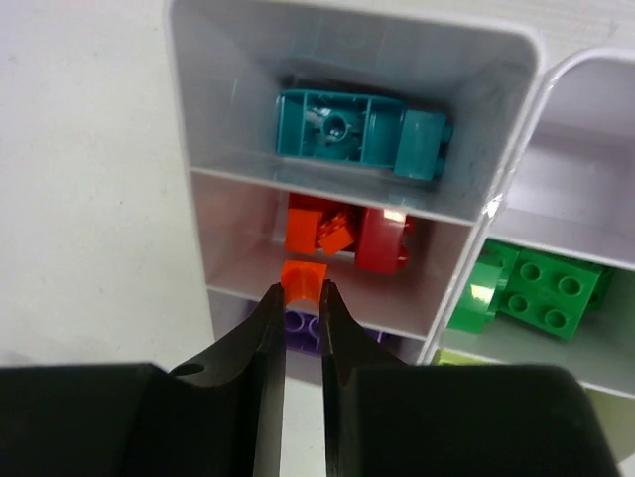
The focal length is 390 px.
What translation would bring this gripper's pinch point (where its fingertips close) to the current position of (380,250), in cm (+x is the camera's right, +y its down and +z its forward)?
(3.3, -1.5, 3.1)

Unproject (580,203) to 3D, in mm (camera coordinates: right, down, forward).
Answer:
(141, -21, 210)

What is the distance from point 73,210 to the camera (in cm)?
27.1

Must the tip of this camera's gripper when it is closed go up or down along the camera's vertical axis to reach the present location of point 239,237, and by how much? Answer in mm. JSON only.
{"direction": "up", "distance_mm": 21}

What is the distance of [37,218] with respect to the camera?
27.8 cm

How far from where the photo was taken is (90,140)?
10.12 inches

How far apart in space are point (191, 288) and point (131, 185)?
0.261ft

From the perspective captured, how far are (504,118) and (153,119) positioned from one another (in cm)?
21.4

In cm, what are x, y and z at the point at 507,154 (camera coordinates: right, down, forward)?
(4.9, -2.3, 10.2)

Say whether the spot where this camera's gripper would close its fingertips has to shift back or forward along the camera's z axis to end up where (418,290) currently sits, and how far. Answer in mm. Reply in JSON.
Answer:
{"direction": "forward", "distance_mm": 27}

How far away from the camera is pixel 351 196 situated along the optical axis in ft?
0.403

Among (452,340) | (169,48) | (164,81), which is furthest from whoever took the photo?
(164,81)

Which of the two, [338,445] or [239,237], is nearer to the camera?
[338,445]

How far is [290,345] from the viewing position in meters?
0.212

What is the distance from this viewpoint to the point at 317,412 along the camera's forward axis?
0.889 feet

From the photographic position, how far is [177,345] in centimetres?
28.0

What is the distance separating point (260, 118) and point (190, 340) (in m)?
0.171

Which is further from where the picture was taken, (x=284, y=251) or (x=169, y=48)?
(x=284, y=251)

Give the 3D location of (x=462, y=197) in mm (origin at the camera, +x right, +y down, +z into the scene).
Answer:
(49, -15, 134)

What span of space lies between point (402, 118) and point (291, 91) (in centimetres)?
5.5

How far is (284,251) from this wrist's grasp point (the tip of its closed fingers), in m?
0.069

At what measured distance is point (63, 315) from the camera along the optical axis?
29.2cm

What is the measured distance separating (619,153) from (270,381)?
0.699ft

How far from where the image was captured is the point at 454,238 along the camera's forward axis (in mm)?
135

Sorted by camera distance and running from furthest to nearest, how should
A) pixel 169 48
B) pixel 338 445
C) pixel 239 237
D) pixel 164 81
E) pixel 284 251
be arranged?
pixel 164 81, pixel 284 251, pixel 239 237, pixel 169 48, pixel 338 445

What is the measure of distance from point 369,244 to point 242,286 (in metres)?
0.060
